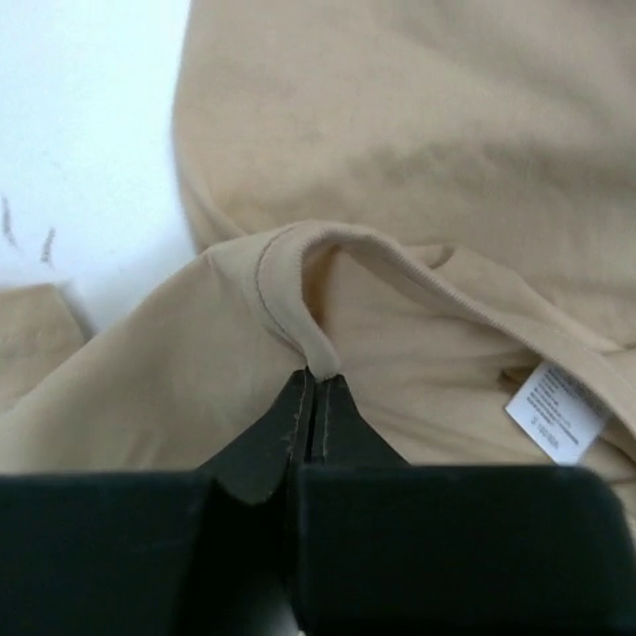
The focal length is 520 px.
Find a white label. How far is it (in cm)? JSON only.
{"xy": [558, 411], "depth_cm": 17.0}
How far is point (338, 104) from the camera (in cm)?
16.9
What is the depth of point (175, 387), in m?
0.181
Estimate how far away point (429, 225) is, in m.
0.173
